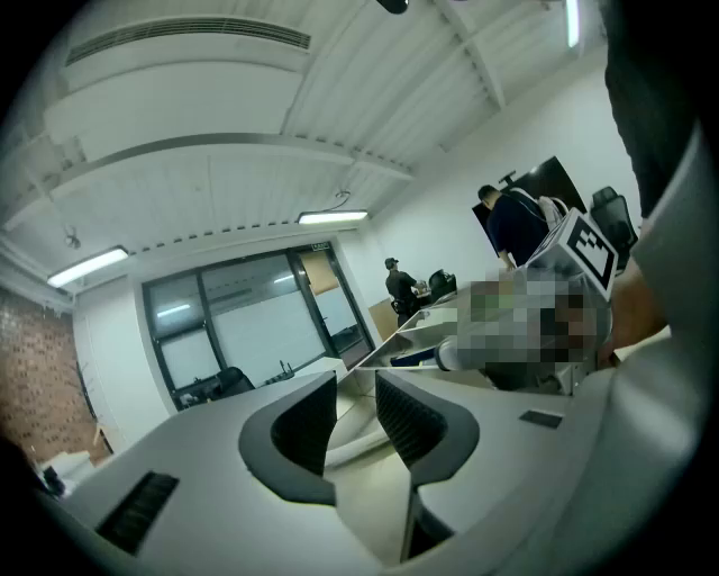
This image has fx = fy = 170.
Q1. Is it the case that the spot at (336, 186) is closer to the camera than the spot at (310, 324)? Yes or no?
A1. yes

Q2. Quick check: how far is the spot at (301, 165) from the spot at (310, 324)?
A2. The estimated distance from the spot at (310, 324) to the spot at (301, 165) is 8.7 ft.

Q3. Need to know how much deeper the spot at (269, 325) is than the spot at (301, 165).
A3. Behind the spot at (301, 165), at a greater camera distance, sits the spot at (269, 325), by 2.7 ft.

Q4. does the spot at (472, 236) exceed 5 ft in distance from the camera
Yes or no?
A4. yes

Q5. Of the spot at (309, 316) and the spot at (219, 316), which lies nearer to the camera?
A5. Between the spot at (309, 316) and the spot at (219, 316), the one that comes first in depth is the spot at (219, 316).

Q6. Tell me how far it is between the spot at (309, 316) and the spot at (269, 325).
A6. The spot at (269, 325) lies at a distance from the spot at (309, 316) of about 2.6 ft.

